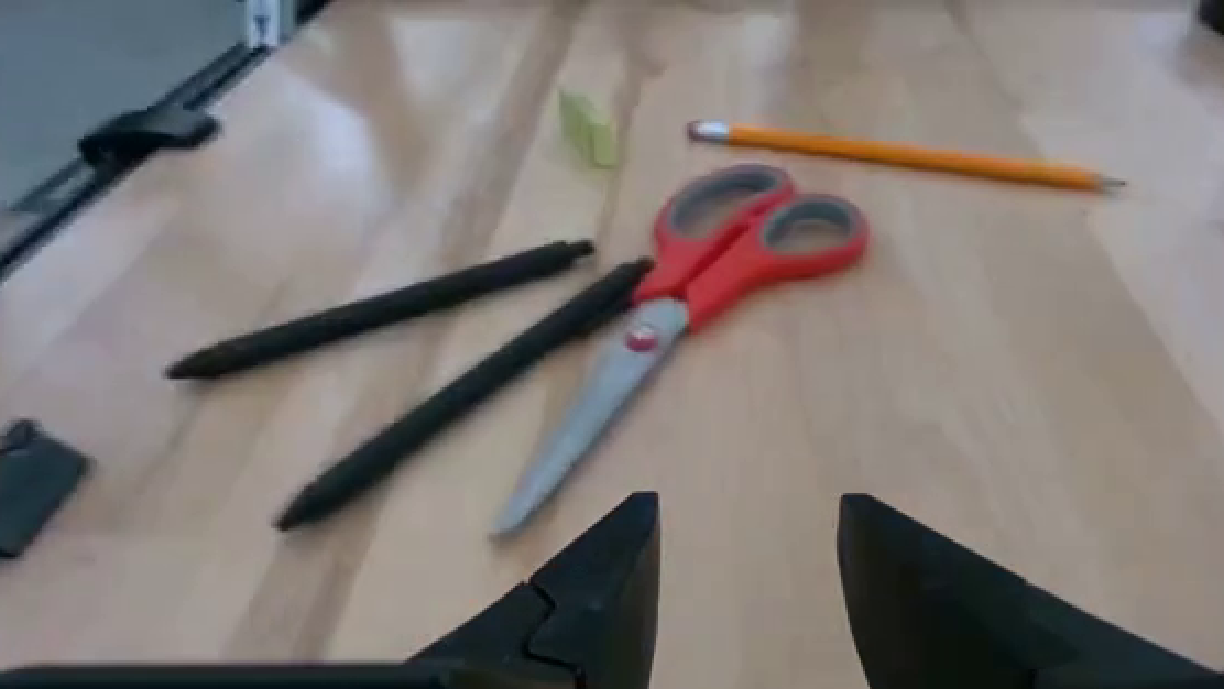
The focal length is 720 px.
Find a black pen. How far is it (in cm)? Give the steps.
Position in the image: (604, 298)
Edges: (279, 525), (650, 268)
Size in the image = sqrt((650 - 279)^2 + (525 - 268)^2) = 451 px
Physical size ≈ 13.9 cm
Distance = focal length * physical size / size in the image = 720 * 13.9 / 451 = 22.2 cm
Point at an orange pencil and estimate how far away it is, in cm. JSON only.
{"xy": [987, 166], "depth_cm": 30.3}
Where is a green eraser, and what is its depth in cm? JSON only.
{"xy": [591, 133], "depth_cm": 31.3}
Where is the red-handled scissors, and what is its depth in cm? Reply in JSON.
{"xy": [731, 260], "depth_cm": 25.2}
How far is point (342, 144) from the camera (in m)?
0.342
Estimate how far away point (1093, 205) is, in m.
0.287
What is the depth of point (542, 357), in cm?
23.2
